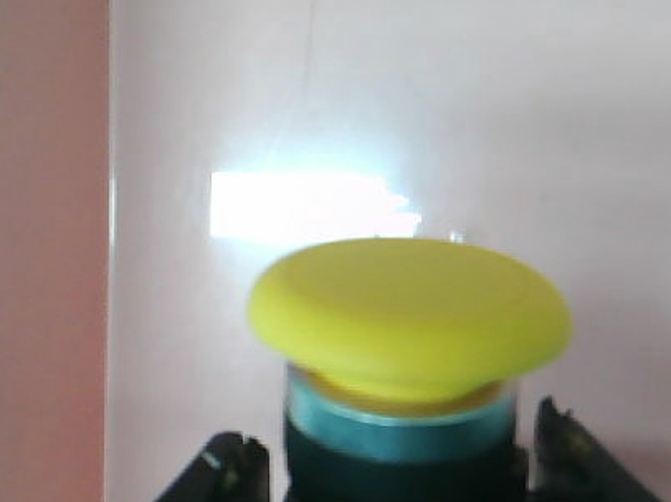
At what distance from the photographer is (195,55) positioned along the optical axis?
0.800 ft

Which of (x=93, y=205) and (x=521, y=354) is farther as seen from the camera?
(x=93, y=205)

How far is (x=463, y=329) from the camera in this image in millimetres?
99

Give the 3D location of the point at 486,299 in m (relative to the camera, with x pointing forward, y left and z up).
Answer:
(0.106, -0.020, -0.006)

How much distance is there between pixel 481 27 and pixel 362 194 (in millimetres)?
59

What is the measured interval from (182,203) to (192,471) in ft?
0.510

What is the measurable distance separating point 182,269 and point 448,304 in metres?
0.159

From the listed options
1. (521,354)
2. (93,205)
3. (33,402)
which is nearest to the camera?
(521,354)

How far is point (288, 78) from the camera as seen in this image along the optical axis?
0.242 meters

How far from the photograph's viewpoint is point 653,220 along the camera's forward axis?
0.232 meters

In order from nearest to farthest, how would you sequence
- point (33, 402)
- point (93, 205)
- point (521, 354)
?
point (521, 354) < point (33, 402) < point (93, 205)

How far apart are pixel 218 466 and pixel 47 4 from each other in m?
0.151

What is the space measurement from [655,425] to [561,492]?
0.160 m

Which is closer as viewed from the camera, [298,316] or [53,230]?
[298,316]

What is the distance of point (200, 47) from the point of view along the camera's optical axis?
243 millimetres

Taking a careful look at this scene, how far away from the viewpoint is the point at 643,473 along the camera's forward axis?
23.9 centimetres

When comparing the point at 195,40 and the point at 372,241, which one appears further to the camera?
the point at 195,40

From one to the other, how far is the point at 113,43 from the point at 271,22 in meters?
0.047

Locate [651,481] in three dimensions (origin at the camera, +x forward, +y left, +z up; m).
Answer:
(0.239, -0.095, -0.069)

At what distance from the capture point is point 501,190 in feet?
0.778

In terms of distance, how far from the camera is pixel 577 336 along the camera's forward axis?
0.238 m

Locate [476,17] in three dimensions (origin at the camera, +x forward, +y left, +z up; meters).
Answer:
(0.234, -0.041, 0.067)

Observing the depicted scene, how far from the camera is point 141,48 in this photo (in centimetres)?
24.5
